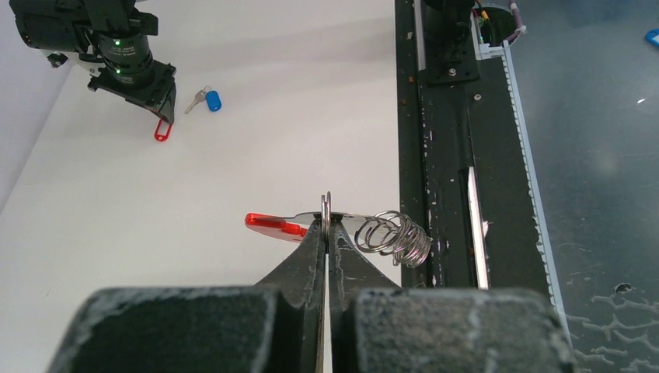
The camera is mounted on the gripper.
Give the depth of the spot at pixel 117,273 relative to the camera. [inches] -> 19 in or so.
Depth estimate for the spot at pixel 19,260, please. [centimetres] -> 54 cm or so.
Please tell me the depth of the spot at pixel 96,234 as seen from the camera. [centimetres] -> It's roughly 52 cm from the lens.
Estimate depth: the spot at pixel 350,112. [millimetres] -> 508 mm from the camera.
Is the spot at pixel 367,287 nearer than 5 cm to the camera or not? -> Nope
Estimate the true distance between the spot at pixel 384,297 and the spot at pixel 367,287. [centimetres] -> About 5 cm apart.
